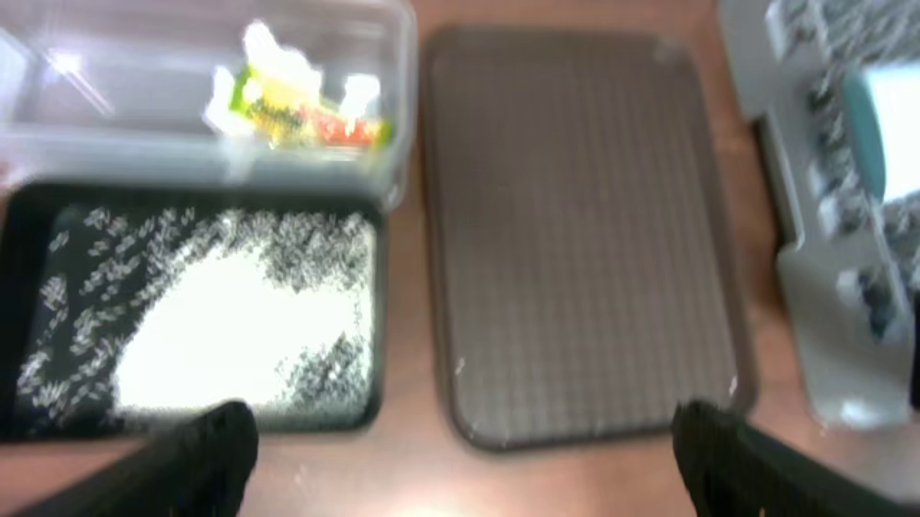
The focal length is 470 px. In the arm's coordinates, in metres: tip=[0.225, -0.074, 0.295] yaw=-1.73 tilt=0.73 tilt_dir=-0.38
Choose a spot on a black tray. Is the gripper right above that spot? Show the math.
Black tray: pixel (46, 201)
Going straight down, the gripper lands at: (390, 390)
Error right in the picture ≈ -0.269 m
Error up in the picture ≈ 0.139 m
Picture right, in the arm's axes = (cos(yaw), sin(yaw)) = (cos(-1.73), sin(-1.73)) = (-0.159, -0.987)
Picture up, in the arm's axes = (-sin(yaw), cos(yaw)) = (0.987, -0.159)
Move = error right × picture right + error up × picture up = -0.269 × (-0.159, -0.987) + 0.139 × (0.987, -0.159) = (0.180, 0.243) m
New position = tip + move = (0.225, -0.074) + (0.180, 0.243) = (0.405, 0.169) m
Length of the move = √(0.180² + 0.243²) = 0.302 m
Lined up (within 0.02 m)? 0.302 ≥ 0.02, so no
